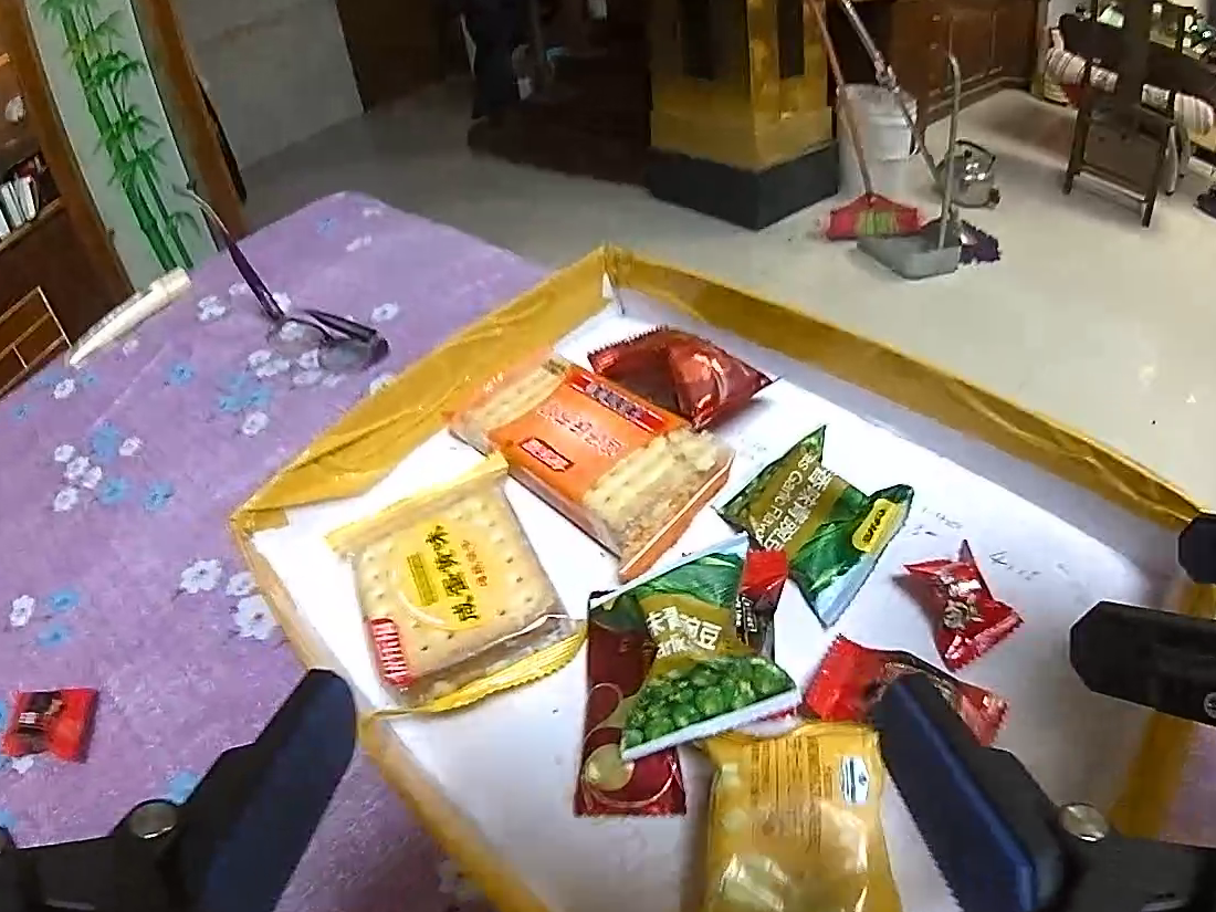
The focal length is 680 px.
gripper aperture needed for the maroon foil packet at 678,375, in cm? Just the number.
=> 3.3
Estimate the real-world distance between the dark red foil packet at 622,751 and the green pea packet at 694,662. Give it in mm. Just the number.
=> 38
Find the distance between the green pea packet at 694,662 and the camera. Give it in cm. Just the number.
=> 17.6
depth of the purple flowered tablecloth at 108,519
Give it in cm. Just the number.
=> 32.5
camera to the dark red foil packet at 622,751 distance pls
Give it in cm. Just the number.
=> 18.8
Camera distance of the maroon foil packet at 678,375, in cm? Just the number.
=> 27.7
